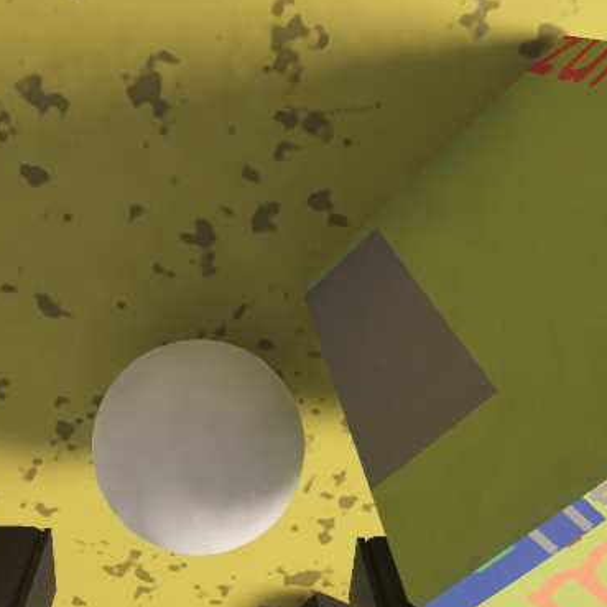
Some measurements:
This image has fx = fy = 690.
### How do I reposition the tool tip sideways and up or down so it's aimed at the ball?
I'd say 0.1 cm left and 0.4 cm up.

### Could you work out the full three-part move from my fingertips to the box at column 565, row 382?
3.7 cm right, 3.4 cm up and 1.1 cm back, gripper frame.

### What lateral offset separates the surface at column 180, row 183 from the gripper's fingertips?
0.5 cm left.

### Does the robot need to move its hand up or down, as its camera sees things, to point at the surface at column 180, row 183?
Head up to aim at the surface at column 180, row 183.

